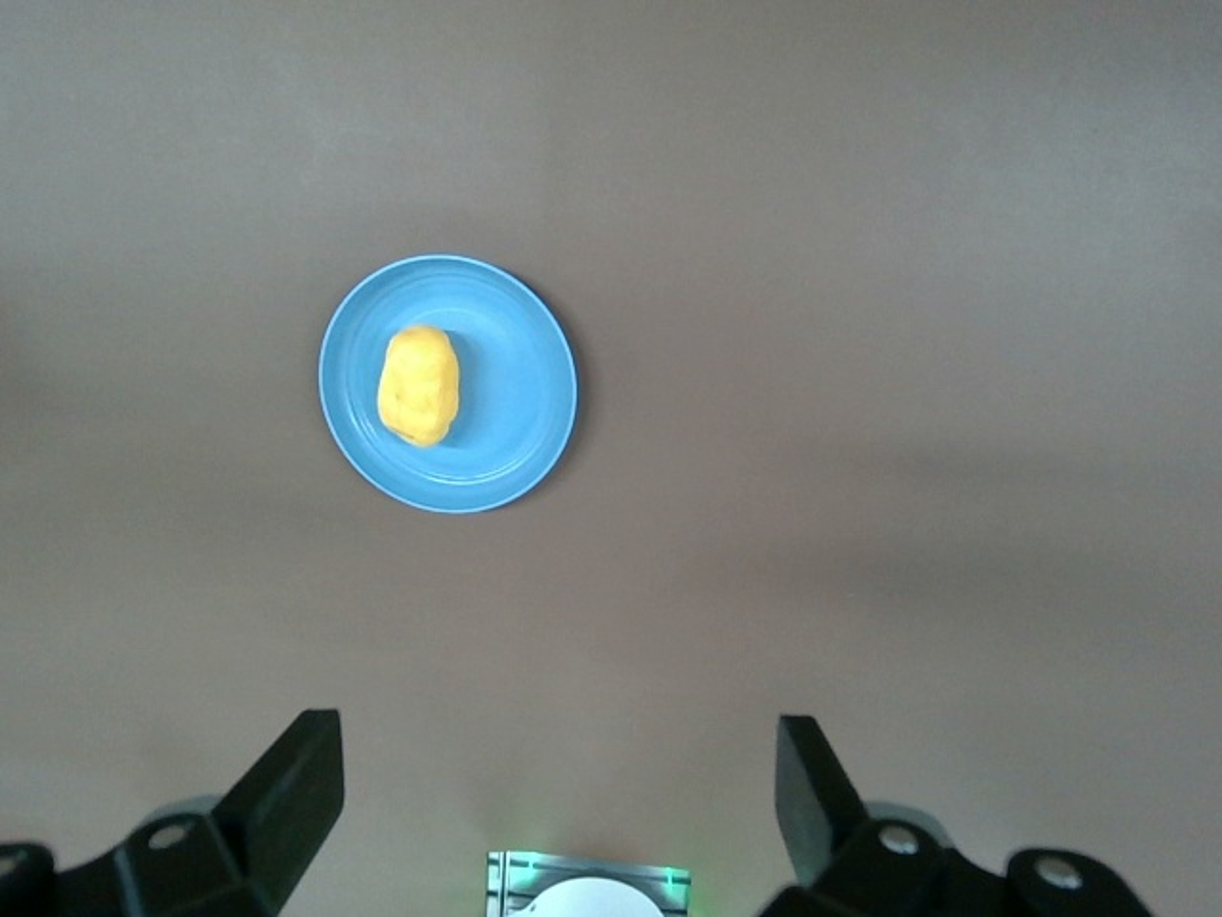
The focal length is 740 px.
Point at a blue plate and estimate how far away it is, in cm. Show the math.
Location: (510, 428)
Opposite edges: (319, 383), (575, 383)
Apparent size = 575 - 319 = 256 px
Real size ≈ 19.9 cm
Depth = focal length · real size / apparent size = 740 · 19.9 / 256 = 57.5 cm
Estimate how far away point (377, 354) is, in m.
0.57
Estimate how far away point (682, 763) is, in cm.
66.6
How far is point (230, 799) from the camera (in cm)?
11.6
